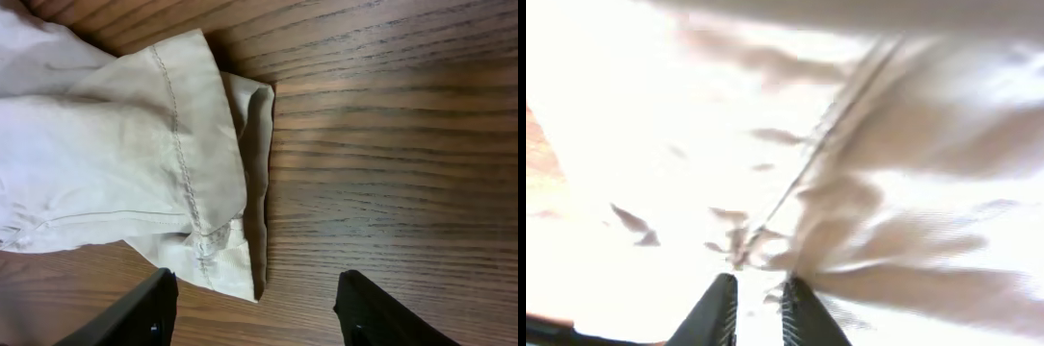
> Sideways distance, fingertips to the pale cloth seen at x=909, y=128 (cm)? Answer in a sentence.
To be in line with the pale cloth seen at x=909, y=128, the fingertips should slide 3.2 centimeters to the right.
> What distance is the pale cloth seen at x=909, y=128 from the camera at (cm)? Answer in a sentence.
The picture puts the pale cloth seen at x=909, y=128 at a depth of 7.8 centimeters.
